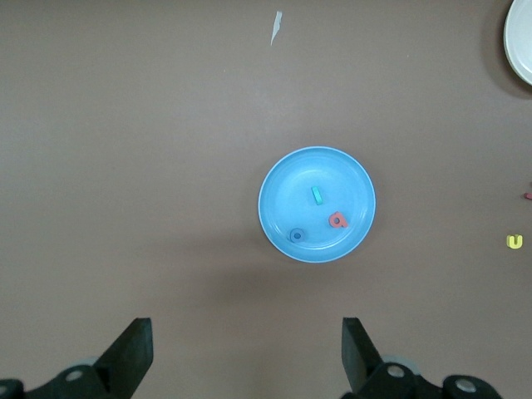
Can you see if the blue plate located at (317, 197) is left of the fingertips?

No.

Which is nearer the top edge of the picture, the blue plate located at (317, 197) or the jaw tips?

The blue plate located at (317, 197).

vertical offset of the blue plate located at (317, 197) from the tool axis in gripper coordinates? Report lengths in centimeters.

Up 3.8 centimeters.

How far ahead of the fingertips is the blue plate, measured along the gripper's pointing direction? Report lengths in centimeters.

About 39.2 centimeters.

